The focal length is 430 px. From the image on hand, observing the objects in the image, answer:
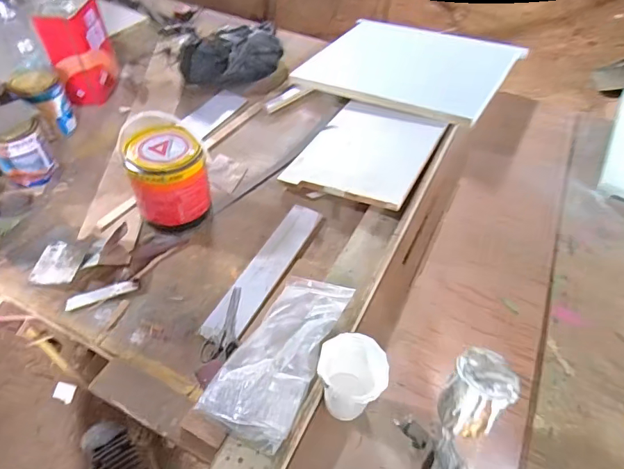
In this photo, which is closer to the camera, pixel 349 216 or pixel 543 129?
pixel 349 216

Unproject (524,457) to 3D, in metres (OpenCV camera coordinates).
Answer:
(0.304, 0.319, 0.616)

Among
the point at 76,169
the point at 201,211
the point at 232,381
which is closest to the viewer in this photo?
the point at 232,381

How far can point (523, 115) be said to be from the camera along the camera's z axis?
3.887 feet

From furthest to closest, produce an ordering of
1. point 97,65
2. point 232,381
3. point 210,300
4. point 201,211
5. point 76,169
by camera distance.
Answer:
1. point 97,65
2. point 76,169
3. point 201,211
4. point 210,300
5. point 232,381

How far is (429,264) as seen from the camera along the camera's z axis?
0.85 m

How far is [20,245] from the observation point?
844mm

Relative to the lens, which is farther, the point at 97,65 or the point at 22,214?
the point at 97,65

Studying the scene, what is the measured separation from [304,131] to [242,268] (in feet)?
1.50

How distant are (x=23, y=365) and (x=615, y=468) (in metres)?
1.66

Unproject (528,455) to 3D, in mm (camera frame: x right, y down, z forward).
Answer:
(312, 318, 620)

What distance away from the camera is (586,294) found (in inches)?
31.71

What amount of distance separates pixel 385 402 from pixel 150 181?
559mm

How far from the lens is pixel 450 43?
4.543 feet

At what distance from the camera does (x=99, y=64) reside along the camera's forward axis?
1142mm

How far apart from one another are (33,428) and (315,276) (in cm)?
118.2

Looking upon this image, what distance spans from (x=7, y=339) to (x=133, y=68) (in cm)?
102.5

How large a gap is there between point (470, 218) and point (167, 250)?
2.087 feet

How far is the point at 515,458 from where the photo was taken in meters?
0.61

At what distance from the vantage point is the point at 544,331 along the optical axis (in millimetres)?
760

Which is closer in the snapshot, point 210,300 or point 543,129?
point 210,300

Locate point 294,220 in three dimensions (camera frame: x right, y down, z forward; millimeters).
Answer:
(-38, -29, 917)

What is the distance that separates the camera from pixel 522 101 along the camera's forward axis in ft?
4.08
